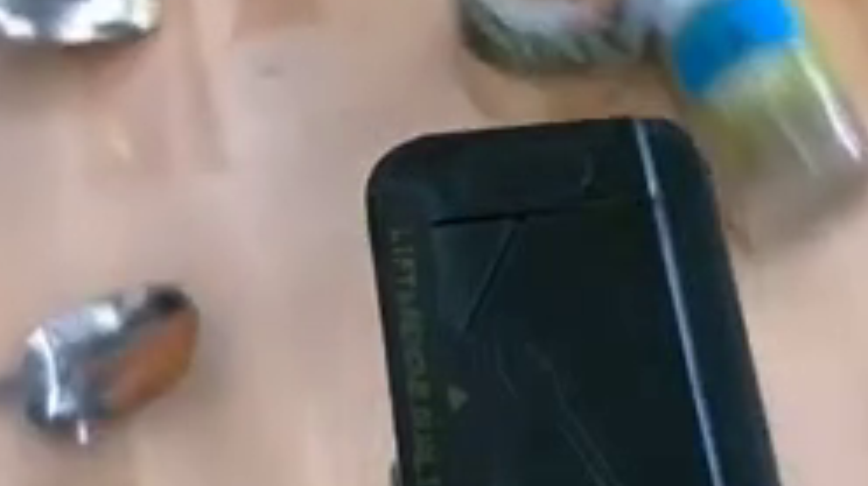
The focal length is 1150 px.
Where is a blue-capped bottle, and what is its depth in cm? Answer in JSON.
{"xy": [778, 127], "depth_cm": 31.1}
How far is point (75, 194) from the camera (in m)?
0.344
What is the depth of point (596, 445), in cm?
8.9
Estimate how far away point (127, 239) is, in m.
0.338
